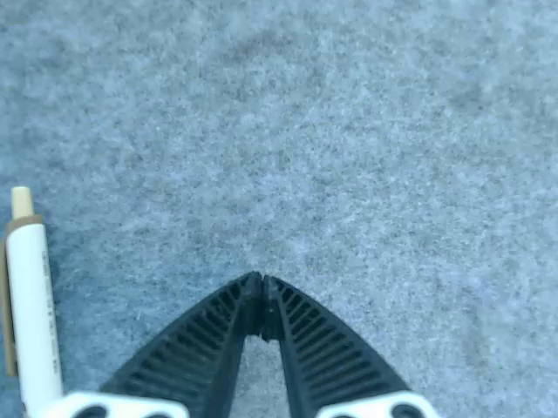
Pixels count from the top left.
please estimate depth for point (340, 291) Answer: 0.138 m.
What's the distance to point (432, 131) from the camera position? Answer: 0.152 m.
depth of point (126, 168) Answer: 0.137 m.
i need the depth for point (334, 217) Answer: 0.142 m.
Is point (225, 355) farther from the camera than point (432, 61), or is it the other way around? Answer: Point (432, 61).
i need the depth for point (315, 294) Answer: 0.137 m.
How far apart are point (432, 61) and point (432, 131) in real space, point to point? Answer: 0.030 m.
